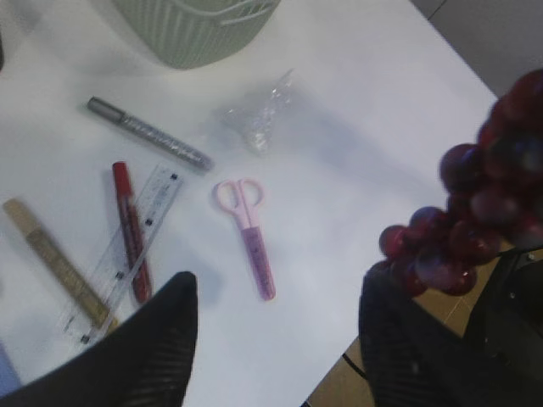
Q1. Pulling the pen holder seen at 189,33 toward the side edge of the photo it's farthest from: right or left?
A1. right

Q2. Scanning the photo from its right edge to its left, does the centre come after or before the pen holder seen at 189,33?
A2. before

